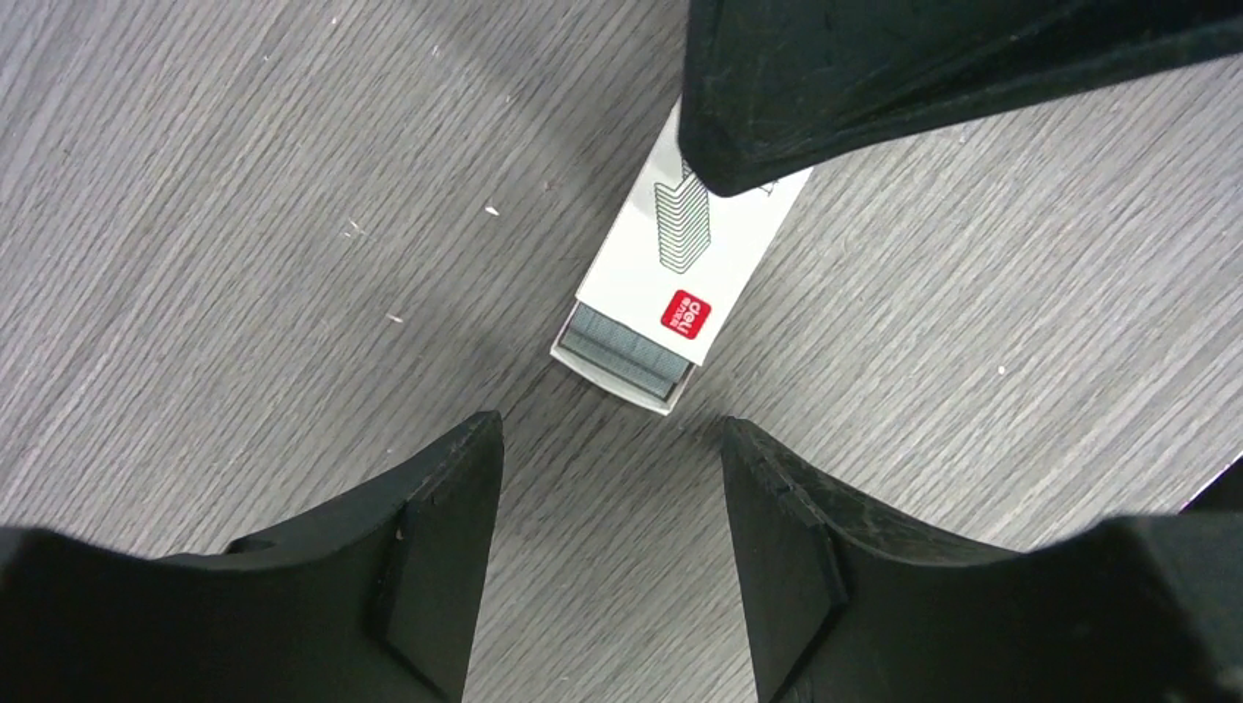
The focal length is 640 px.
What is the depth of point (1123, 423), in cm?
15.0
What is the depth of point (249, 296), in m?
0.151
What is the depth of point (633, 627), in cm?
16.2
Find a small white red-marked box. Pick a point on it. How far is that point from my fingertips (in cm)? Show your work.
Where the fingertips would meet: pixel (607, 430), depth ≈ 14.9 cm
Small white red-marked box: pixel (688, 237), depth ≈ 13.1 cm
Ahead = object depth − fingertip depth = 13.1 − 14.9 = -1.8 cm
Right of the fingertips ≈ 1.7 cm
Down from the fingertips ≈ -4.2 cm
Straight-line distance = √(ahead² + right² + down²) = √((-1.8)² + 1.7² + (-4.2)²) = 4.9 cm
